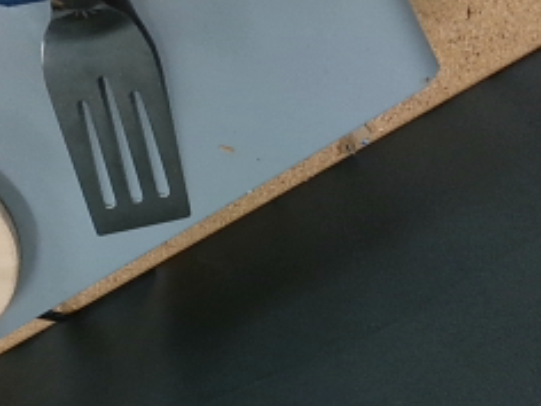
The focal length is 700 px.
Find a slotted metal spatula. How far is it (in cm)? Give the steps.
Position in the image: (104, 74)
Endpoints: (60, 121), (165, 95)
Apparent size = sqrt((165 - 60)^2 + (121 - 95)^2) = 108 px
True size ≈ 4.2 cm
Depth = focal length * true size / apparent size = 700 * 4.2 / 108 = 27.2 cm
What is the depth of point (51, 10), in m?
0.244
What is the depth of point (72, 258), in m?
0.313
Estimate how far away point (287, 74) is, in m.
0.279
